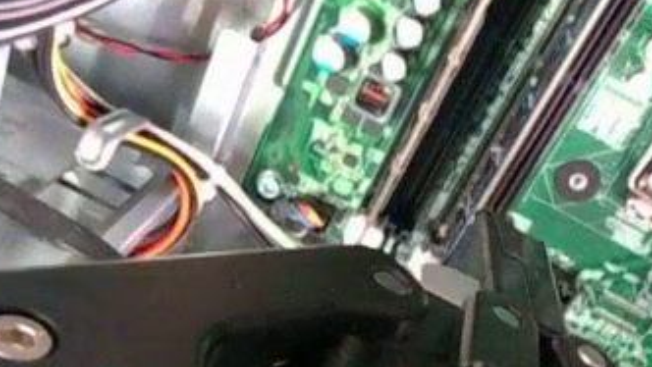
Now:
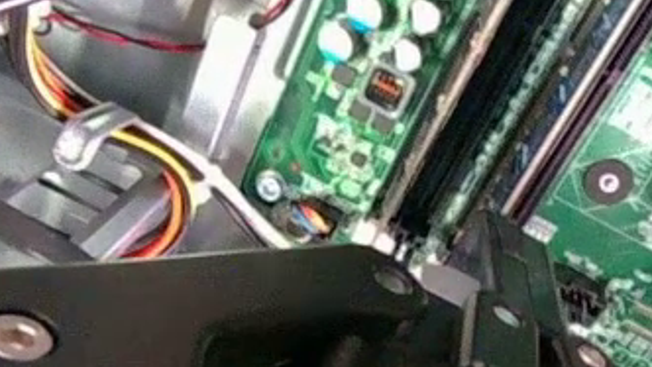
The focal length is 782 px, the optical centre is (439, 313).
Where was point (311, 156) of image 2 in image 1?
[307, 157]
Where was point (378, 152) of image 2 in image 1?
[367, 153]
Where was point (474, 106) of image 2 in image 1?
[453, 113]
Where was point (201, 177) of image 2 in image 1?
[207, 176]
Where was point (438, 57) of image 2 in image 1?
[422, 69]
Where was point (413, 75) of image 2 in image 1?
[399, 84]
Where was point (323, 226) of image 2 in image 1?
[317, 221]
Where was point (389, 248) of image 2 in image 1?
[378, 241]
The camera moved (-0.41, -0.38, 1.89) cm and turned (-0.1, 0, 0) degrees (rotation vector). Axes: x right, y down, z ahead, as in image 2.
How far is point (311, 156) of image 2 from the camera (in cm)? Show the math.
Same point in image 1: (307, 157)
Lens distortion: small
Without the rotation = (307, 157) rotated by (0.1, 0, 0) degrees = (307, 156)
Shift in x = 307 − 311 = -4 px, too small to triangulate
Depth ≈ 19.6 cm
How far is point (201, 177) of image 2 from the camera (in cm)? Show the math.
Same point in image 1: (207, 176)
Lens distortion: small
Without the rotation = (207, 176) rotated by (0.1, 0, 0) degrees = (207, 175)
Shift in x = 207 − 201 = 6 px, too small to triangulate
Depth ≈ 18.8 cm
